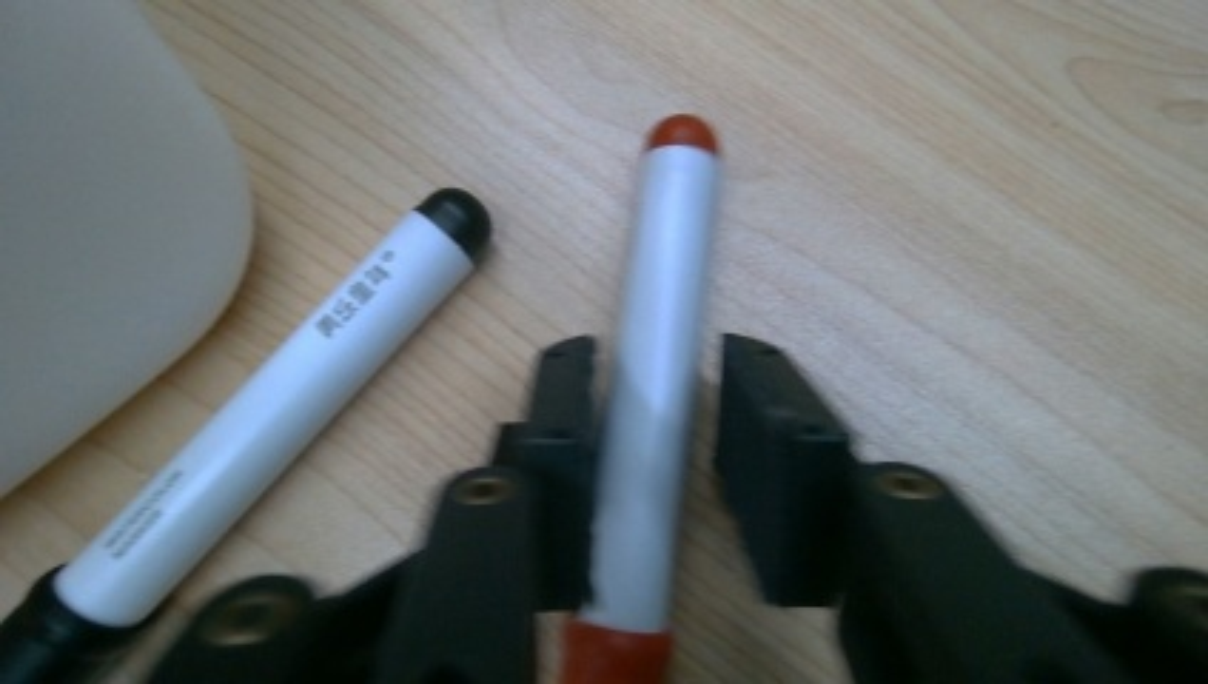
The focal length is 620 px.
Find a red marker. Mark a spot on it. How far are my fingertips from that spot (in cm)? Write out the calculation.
Where the fingertips would meet: pixel (651, 389), depth ≈ 11.2 cm
Red marker: pixel (619, 634), depth ≈ 8.2 cm
Ahead = object depth - fingertip depth = 8.2 - 11.2 = -3.0 cm
Right of the fingertips ≈ -0.7 cm
Down from the fingertips ≈ 3.0 cm
Total distance = √(ahead² + right² + down²) = √((-3.0)² + (-0.7)² + 3.0²) = 4.3 cm
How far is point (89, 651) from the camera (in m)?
0.10
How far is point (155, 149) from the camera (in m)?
0.09
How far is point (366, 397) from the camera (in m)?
0.12
